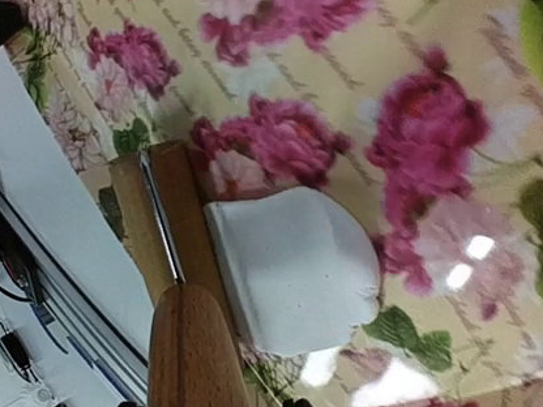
How far from the camera would you say the spot at pixel (x=29, y=253) is? (in centimeters) Return JSON.
Answer: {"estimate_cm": 38.3}
Report the depth value at the spot at pixel (x=320, y=342). (in centimeters) Return JSON.
Answer: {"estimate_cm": 16.1}
what is distance of the spot at pixel (x=457, y=373) to the camera
(in centimeters) Return JSON.
Answer: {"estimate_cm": 12.9}
Of the spot at pixel (x=75, y=41) and the spot at pixel (x=495, y=261), which lies nearer to the camera? Return JSON.
Answer: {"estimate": "spot at pixel (x=495, y=261)"}
I want to know how far the spot at pixel (x=273, y=335) is from the camera. (in centimeters) Return JSON.
Answer: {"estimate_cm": 16.9}
In this picture, how far from the camera is the spot at pixel (x=401, y=103)? (in centimeters) Return JSON.
Answer: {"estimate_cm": 10.4}
